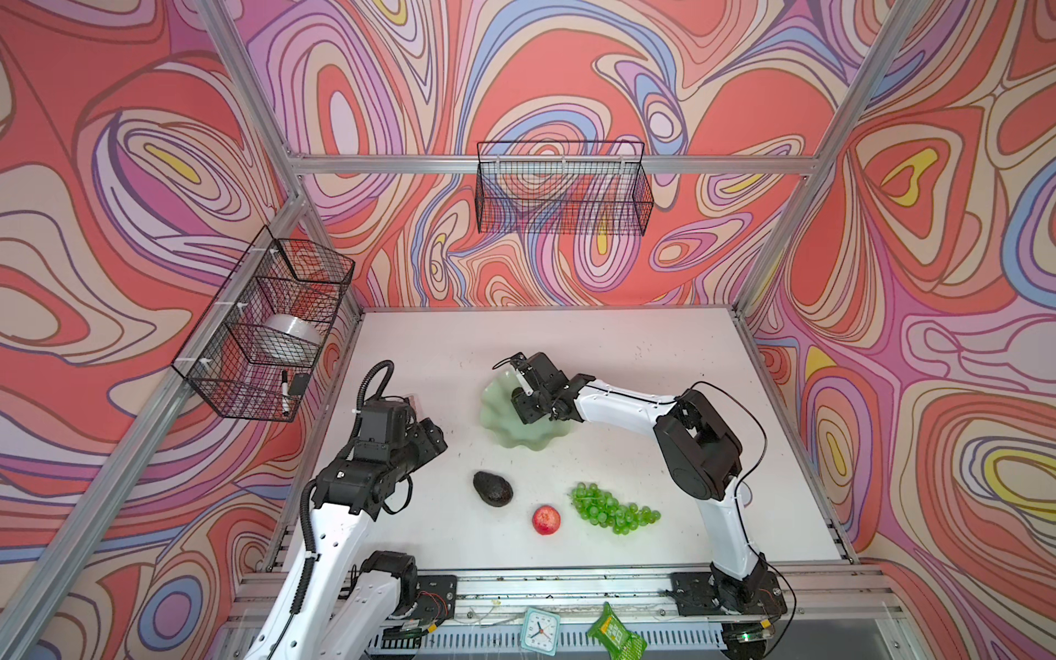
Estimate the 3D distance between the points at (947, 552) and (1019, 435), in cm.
23.7
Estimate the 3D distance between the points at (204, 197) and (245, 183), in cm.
12.1
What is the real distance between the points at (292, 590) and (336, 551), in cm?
5.2
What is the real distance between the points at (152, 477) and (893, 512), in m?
1.27
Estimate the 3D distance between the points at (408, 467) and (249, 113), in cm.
77.0
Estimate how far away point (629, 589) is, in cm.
77.1
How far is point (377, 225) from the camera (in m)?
1.05
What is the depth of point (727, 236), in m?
1.10
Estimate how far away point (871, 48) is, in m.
0.77
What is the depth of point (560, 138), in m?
0.92
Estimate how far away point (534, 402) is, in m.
0.85
